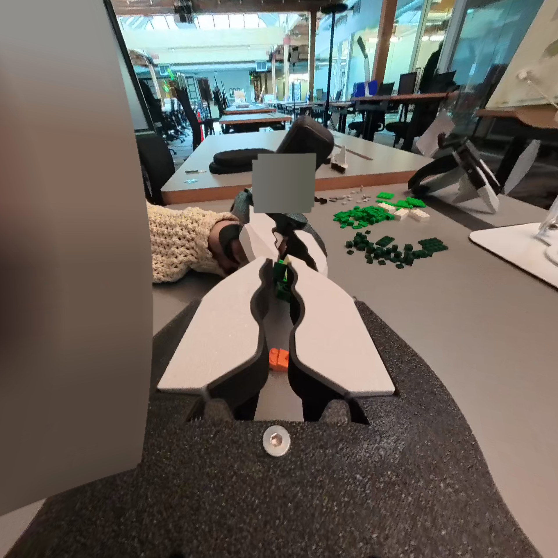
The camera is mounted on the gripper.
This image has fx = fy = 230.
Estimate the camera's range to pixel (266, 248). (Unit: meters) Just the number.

0.170

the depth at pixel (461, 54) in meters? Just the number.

4.005

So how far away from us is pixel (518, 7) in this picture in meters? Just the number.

3.210

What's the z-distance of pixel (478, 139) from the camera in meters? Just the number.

3.484

